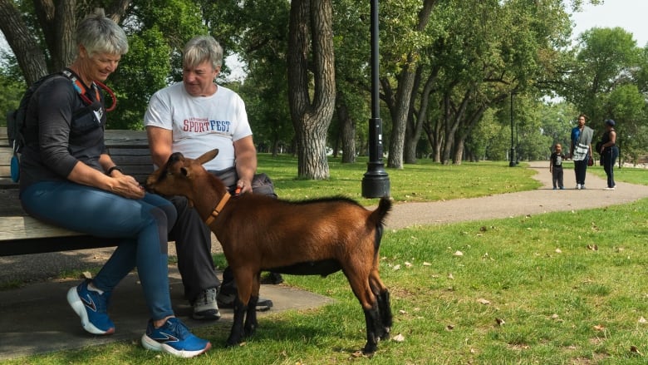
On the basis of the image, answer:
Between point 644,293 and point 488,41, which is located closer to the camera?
point 644,293

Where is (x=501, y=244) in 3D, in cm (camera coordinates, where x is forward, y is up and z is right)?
(727, -77, 220)

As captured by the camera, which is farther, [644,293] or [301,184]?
[301,184]

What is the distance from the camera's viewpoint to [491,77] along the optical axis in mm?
41688

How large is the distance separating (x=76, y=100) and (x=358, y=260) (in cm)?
202

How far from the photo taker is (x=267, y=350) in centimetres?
358

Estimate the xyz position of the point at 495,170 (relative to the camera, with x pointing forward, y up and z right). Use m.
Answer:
(35.72, 0.76, 10.45)

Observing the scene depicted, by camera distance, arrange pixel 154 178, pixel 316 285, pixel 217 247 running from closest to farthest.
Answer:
pixel 154 178, pixel 316 285, pixel 217 247

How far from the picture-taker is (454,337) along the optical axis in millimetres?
3842

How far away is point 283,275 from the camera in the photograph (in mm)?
5723

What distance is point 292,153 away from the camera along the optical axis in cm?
7081

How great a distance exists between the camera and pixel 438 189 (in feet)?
52.7

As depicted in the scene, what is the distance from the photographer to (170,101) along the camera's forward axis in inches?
175

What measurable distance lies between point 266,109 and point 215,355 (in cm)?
5536

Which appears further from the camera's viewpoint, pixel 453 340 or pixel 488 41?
pixel 488 41

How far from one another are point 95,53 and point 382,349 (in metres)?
2.58

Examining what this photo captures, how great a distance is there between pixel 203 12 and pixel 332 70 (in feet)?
55.0

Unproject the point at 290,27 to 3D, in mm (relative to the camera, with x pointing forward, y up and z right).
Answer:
(17062, 4498, -979)

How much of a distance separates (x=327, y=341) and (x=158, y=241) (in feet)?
4.11

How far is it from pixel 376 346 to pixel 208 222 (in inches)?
51.2

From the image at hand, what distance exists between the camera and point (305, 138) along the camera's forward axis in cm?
1684

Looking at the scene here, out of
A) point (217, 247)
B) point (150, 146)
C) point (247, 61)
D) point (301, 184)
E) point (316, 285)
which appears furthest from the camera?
point (247, 61)

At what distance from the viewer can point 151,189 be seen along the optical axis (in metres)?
3.64
